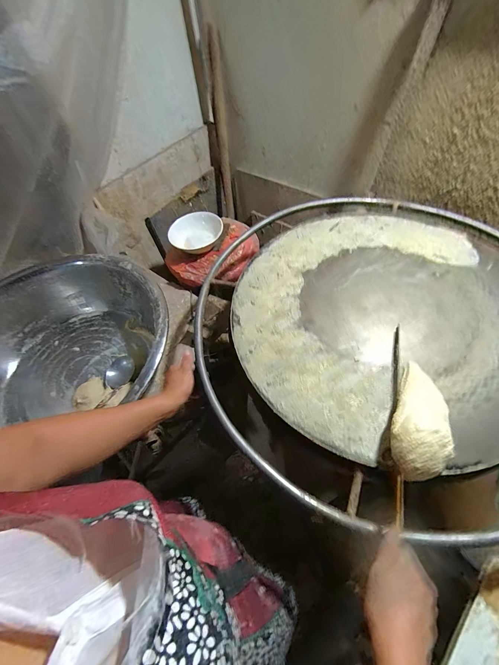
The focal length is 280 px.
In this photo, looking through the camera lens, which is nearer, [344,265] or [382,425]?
[382,425]

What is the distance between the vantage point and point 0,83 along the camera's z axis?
638mm

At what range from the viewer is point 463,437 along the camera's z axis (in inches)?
17.45

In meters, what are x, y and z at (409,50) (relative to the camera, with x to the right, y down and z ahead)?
(0.401, -0.706, 0.691)

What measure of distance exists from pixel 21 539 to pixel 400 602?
1.256ft

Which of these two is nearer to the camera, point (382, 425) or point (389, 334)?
point (382, 425)

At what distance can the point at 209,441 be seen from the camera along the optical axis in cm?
129.5

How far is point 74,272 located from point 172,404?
619 millimetres

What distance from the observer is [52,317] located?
886 millimetres

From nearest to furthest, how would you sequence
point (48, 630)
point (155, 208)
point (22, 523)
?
point (48, 630) < point (22, 523) < point (155, 208)

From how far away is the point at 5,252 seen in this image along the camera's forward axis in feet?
2.58

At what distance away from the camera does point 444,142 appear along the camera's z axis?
0.75 meters

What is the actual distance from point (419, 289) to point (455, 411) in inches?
10.51

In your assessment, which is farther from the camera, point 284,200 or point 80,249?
point 284,200

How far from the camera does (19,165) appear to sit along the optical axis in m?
0.66

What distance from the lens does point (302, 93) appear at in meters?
1.16

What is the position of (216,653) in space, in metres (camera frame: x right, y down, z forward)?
(-0.023, 0.221, 0.190)

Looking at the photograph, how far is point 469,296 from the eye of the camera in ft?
1.91

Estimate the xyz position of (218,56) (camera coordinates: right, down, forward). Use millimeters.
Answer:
(-99, -888, 888)

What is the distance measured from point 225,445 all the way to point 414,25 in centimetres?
148.8

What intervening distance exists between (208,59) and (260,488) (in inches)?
62.87

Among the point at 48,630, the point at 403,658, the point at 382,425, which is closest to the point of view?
the point at 48,630

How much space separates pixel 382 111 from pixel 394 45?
0.14 m
